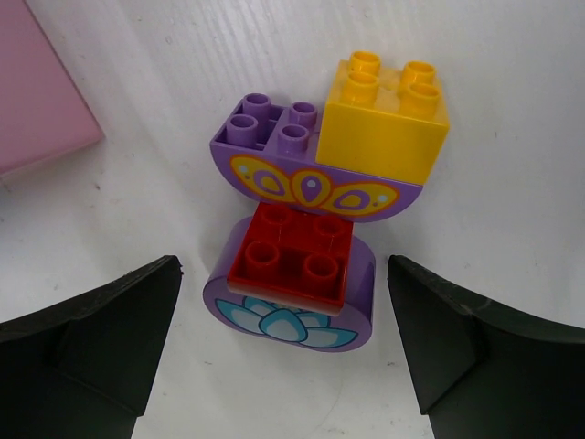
> Suppose a sheet of paper hides the photo's right half. Would most of the pink tray near column 47, row 121 be hidden?
Options: no | yes
no
> Turning the camera which way, right or left, would succeed in moving the pink tray near column 47, row 121 toward the centre of the frame?
Options: left | right
left
